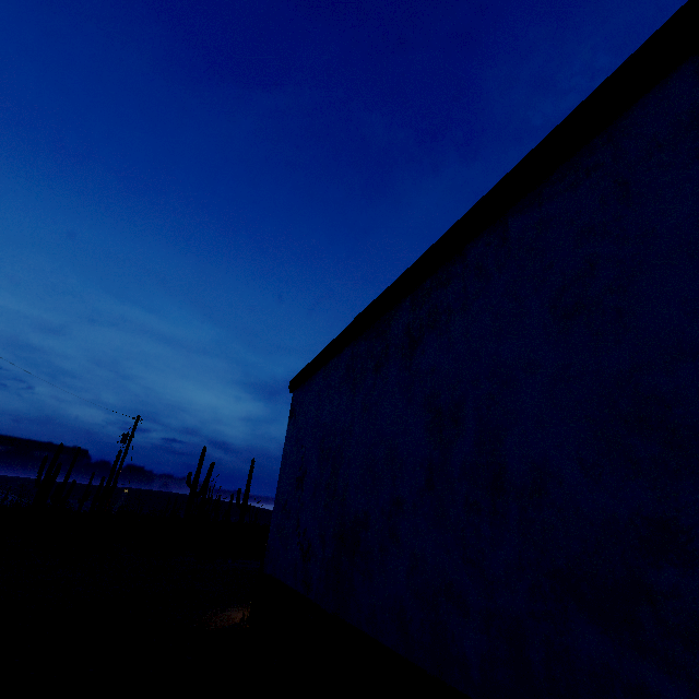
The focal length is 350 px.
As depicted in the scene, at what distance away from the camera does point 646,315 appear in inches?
66.6

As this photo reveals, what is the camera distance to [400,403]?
3455mm

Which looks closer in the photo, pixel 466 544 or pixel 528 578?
pixel 528 578

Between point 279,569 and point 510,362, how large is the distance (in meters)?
4.80

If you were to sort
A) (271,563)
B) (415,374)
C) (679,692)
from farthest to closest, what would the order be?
(271,563) > (415,374) > (679,692)

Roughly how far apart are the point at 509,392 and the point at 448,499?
0.90m

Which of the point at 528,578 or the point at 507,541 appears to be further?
the point at 507,541

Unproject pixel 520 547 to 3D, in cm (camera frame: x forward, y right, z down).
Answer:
(194, 95, 110)

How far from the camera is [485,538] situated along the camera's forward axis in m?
2.16

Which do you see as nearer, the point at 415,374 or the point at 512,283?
the point at 512,283

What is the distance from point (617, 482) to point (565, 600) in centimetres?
62

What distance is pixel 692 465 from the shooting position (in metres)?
1.39

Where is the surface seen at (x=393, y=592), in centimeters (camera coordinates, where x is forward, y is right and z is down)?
(279, 35, 194)

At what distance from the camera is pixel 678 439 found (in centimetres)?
145

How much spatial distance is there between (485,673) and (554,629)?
556 mm

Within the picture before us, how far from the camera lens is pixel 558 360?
204 cm

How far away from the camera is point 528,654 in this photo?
175 cm

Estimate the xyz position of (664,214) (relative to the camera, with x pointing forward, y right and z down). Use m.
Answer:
(1.74, 1.57, -0.67)

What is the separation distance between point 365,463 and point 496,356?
1.94m

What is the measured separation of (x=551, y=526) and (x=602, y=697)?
638 mm

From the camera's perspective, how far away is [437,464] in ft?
8.96

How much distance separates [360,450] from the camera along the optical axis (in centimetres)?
392

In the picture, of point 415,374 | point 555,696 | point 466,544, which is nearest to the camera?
point 555,696
